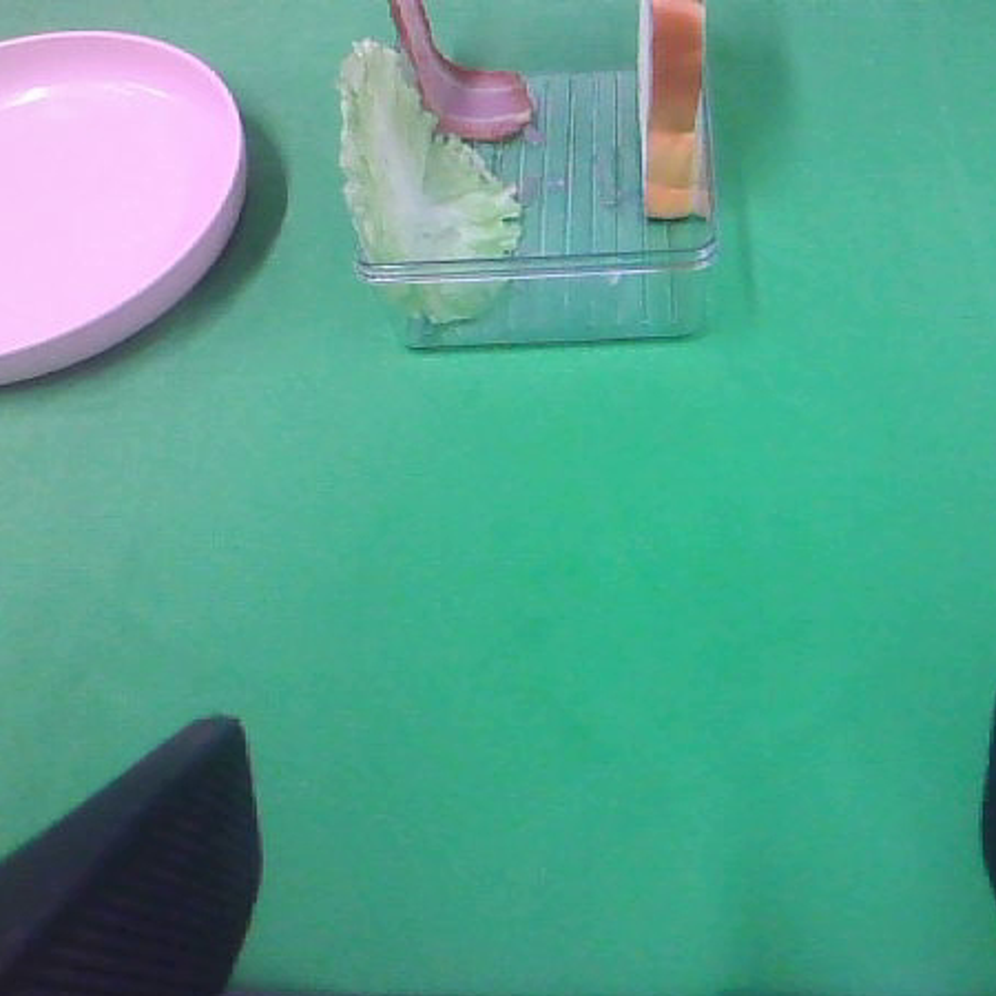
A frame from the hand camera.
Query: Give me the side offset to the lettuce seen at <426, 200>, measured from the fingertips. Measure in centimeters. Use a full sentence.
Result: The off-center distance of the lettuce seen at <426, 200> from the gripper centerline is 6.4 centimeters left.
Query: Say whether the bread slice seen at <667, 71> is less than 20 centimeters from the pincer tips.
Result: Nope
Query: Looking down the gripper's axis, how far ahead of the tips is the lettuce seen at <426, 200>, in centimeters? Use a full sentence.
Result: The remaining forward travel before the fingers are even with the lettuce seen at <426, 200> is 37.0 centimeters.
